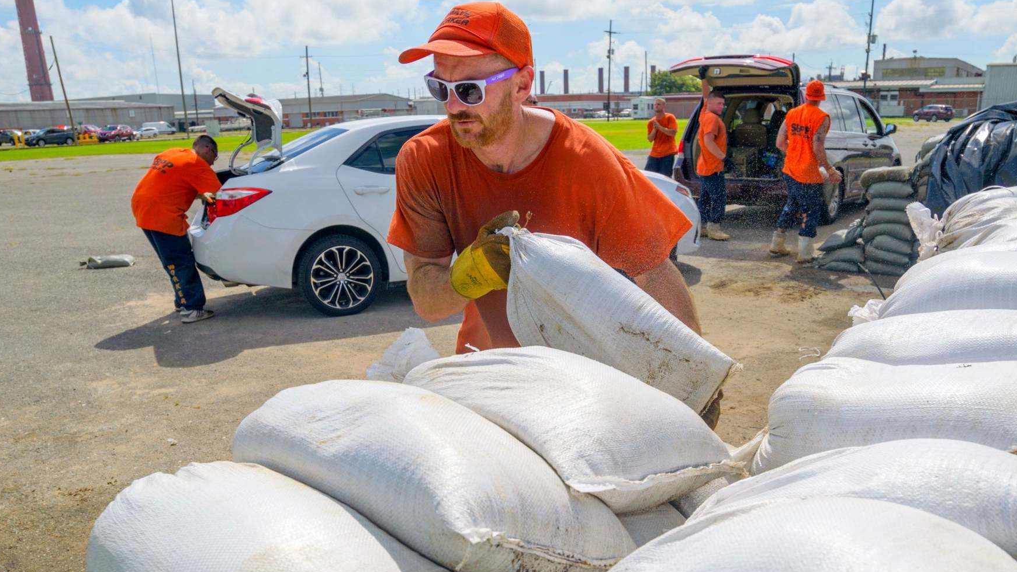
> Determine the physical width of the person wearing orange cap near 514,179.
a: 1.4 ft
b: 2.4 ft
a: 1.4 ft
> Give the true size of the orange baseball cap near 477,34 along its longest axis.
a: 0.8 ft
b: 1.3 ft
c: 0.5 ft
a: 0.8 ft
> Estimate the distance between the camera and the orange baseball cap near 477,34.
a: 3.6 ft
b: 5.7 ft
b: 5.7 ft
